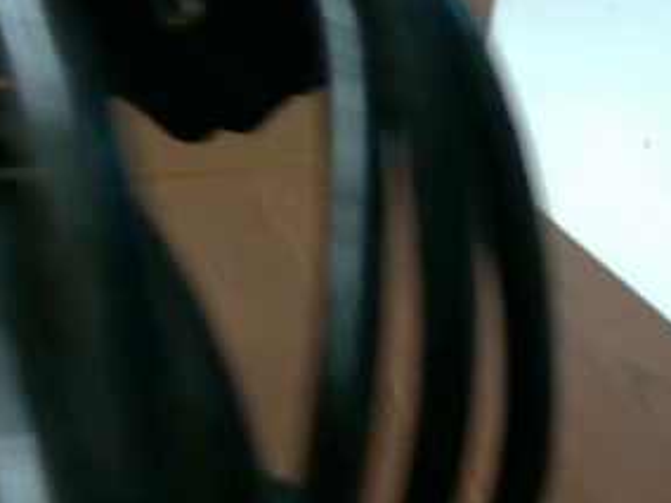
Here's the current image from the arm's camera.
Is point (216, 291) more remote from the camera than point (636, 402)? yep
Quick one: depth of point (667, 393)? Spell it out. seventy-one centimetres
Camera-wise, point (249, 390) or point (554, 171), which is closer? point (249, 390)
Find which of point (629, 461) and point (230, 145) lies farther from the camera. point (230, 145)
How far are point (629, 461) and point (249, 390) from each other? Spell it out. thirty-four centimetres
Let me check the distance from point (216, 291) to point (667, 393). Spell it out. forty-seven centimetres
